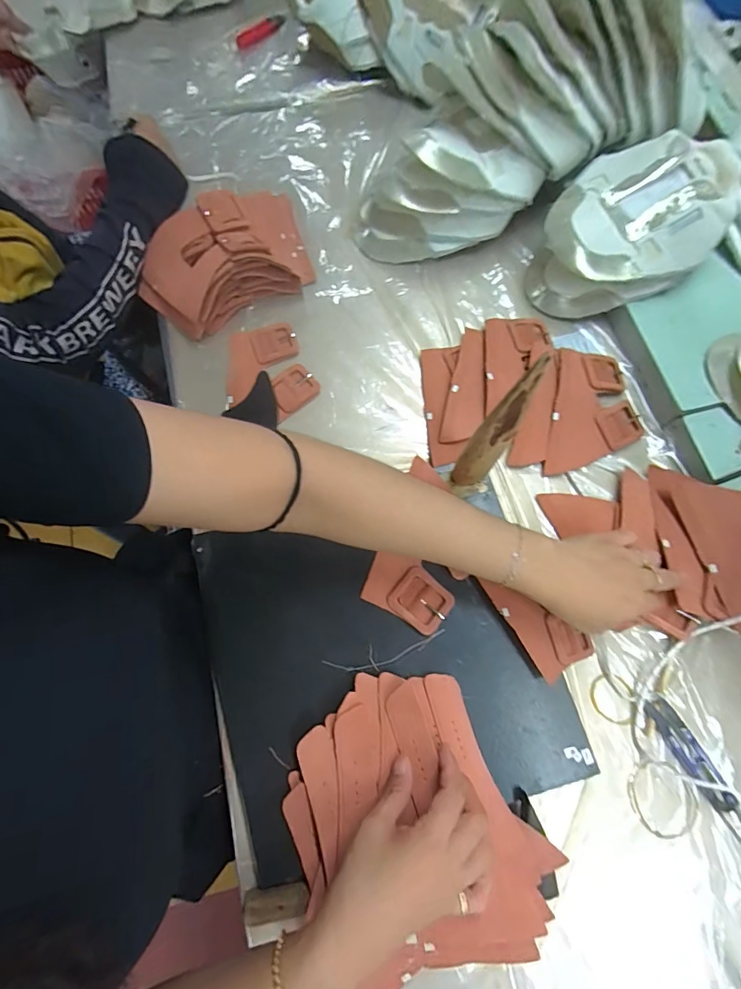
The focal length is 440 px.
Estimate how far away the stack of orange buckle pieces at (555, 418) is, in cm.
49.4
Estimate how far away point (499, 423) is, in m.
0.353
